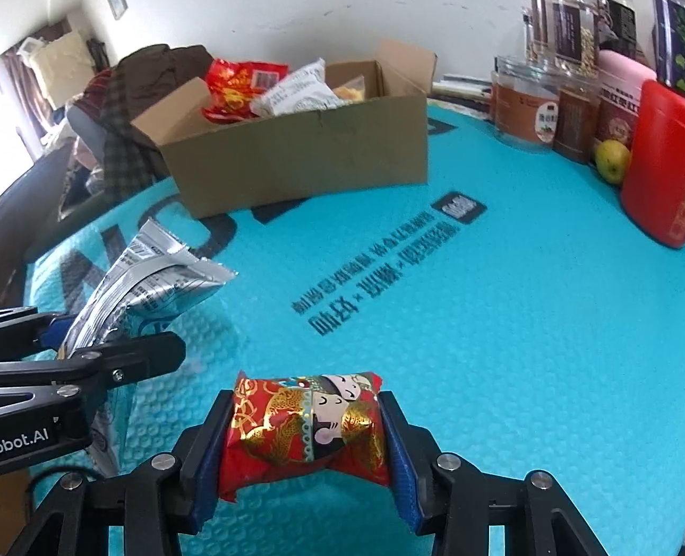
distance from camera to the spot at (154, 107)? Roughly 26.1 cm.
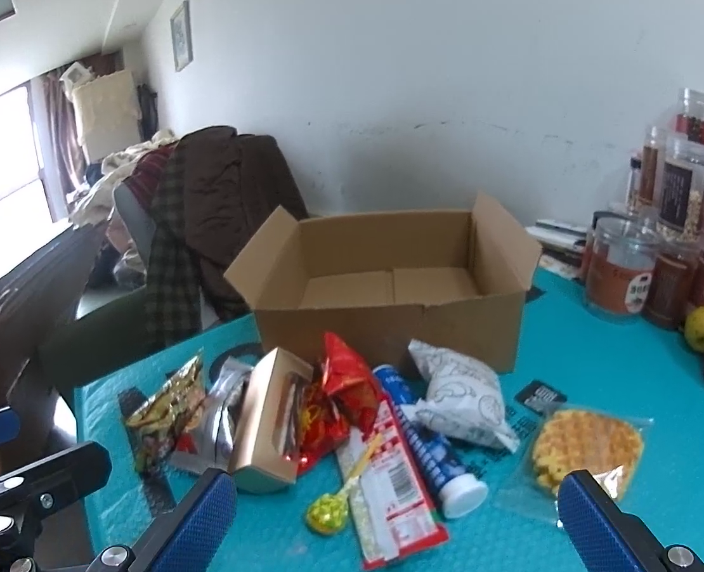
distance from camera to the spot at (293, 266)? Roughly 48.0 cm.
